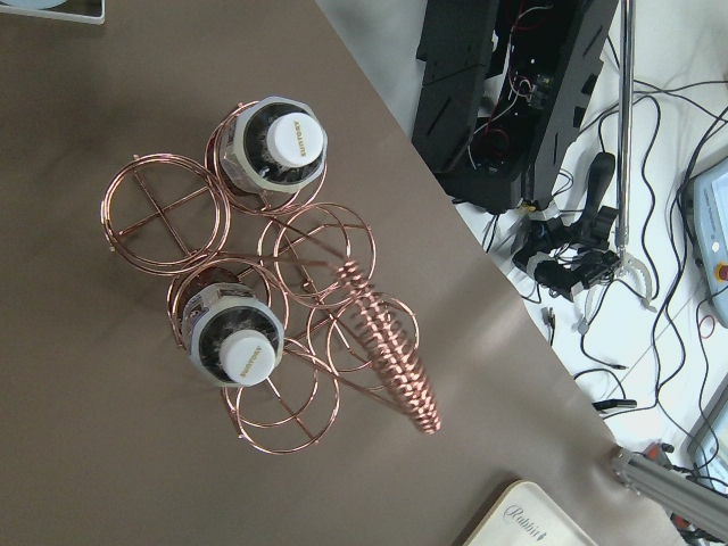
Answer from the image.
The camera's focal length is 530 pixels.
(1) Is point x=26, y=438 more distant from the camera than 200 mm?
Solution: Yes.
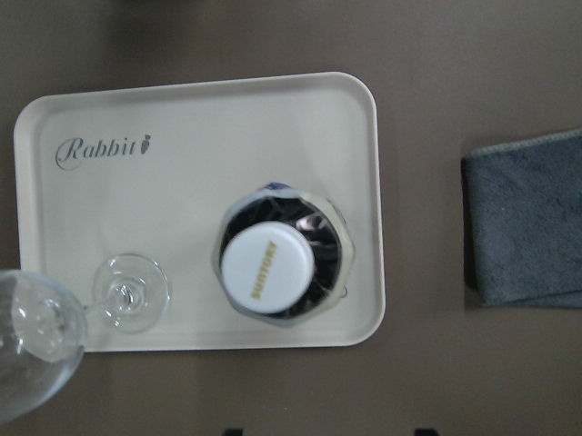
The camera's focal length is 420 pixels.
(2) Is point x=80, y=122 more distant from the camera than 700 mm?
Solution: No.
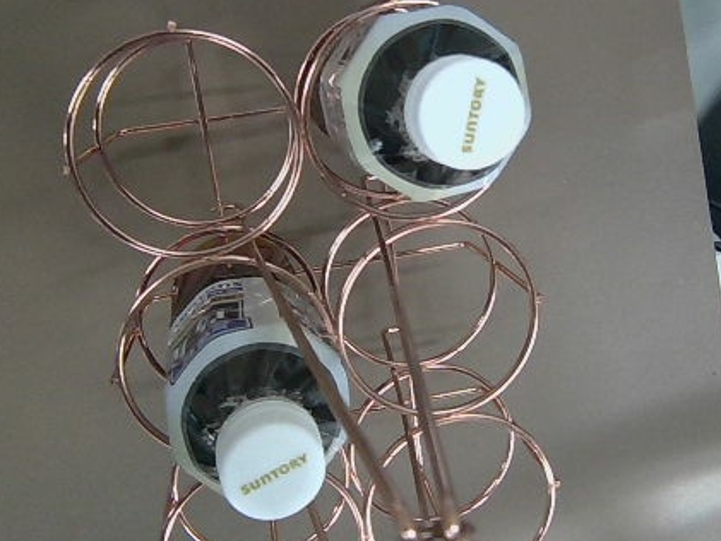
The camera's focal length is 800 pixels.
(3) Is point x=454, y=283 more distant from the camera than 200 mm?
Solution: Yes.
